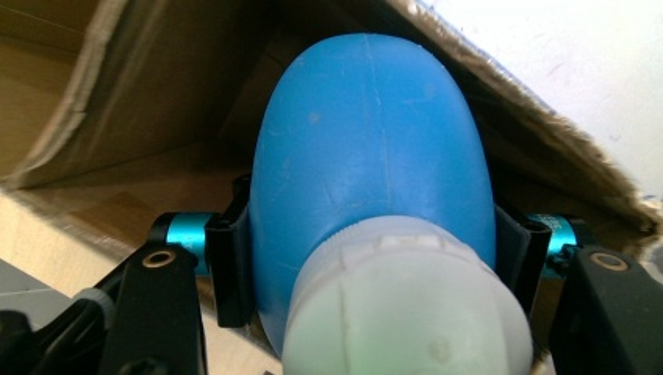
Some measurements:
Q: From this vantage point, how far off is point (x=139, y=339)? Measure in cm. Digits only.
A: 5.4
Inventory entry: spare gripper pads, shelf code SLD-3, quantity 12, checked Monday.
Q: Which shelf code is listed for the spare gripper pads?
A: SLD-3
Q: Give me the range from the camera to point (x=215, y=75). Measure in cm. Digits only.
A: 17.7
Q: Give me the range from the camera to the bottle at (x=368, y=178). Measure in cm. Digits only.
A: 7.4
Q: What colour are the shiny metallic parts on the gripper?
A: Turquoise blue.
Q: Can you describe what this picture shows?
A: A gripper with two black jaws holds a rounded plastic container with a pale cap over an open cardboard box.
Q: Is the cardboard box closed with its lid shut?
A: No, it's open.
